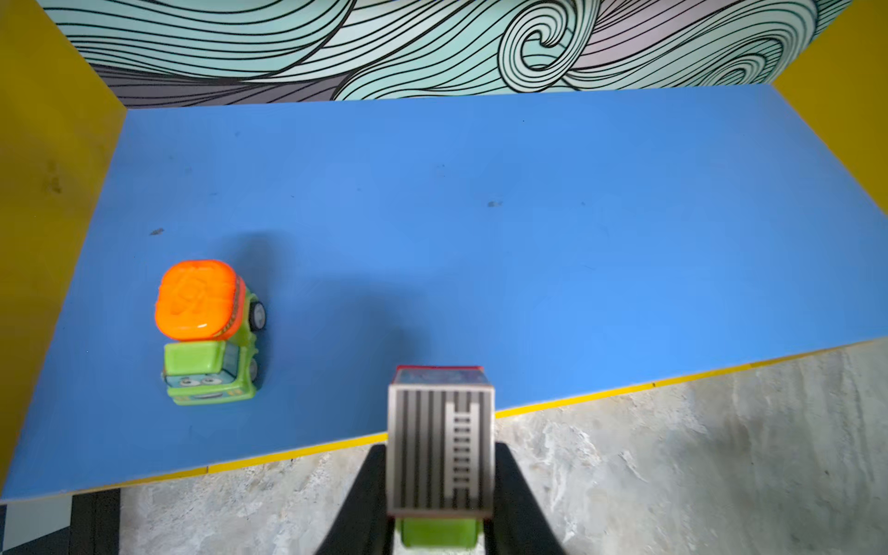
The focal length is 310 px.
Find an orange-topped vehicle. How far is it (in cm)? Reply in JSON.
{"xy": [208, 311], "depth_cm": 11.5}
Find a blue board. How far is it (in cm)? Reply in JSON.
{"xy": [581, 241], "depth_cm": 18.1}
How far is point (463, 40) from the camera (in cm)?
35.9
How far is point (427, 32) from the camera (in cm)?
34.6
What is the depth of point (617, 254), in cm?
18.0
